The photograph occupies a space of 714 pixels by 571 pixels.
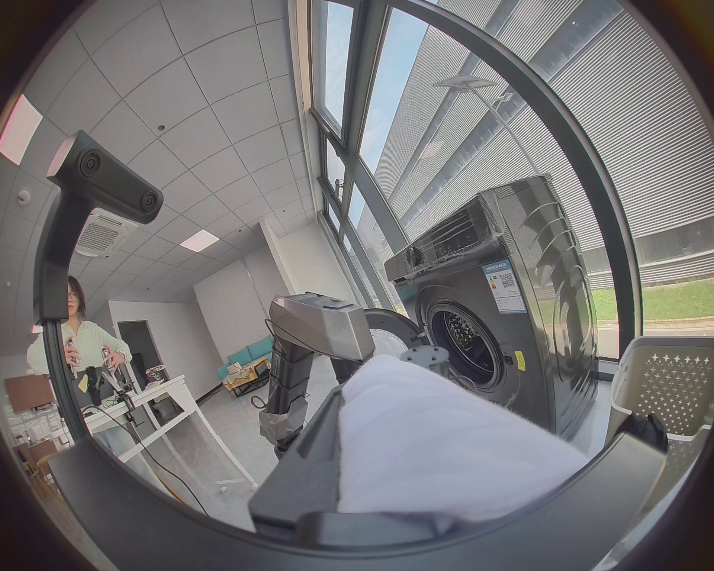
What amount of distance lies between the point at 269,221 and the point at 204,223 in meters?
1.482

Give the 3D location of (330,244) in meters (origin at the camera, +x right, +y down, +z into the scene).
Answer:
(-0.678, -1.074, 4.989)

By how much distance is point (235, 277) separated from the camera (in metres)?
4.797

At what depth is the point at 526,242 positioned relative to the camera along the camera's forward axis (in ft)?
0.976

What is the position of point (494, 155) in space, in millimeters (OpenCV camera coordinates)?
(585, -548, 611)

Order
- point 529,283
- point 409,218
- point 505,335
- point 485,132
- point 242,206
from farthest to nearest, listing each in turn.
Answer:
1. point 242,206
2. point 409,218
3. point 485,132
4. point 505,335
5. point 529,283

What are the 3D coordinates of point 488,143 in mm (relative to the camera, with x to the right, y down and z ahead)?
(563, -599, 599)

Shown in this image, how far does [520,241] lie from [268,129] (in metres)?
2.784

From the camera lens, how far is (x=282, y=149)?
2.316 meters

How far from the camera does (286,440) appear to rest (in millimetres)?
341

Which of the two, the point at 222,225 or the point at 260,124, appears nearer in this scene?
the point at 260,124

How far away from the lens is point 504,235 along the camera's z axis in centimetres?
29.2

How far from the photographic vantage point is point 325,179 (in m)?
3.379

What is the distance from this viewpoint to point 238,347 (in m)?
4.623

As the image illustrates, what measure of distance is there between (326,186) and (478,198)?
362.4 cm

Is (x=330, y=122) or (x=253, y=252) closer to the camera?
(x=330, y=122)

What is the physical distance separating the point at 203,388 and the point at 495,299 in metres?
6.529

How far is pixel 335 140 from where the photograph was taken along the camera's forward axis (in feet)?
5.797

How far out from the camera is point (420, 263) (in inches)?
22.19

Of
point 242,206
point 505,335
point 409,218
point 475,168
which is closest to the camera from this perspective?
point 505,335

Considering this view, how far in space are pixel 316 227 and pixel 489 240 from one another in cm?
518.8

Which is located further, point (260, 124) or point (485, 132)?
point (260, 124)

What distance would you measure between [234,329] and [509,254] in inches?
227.43
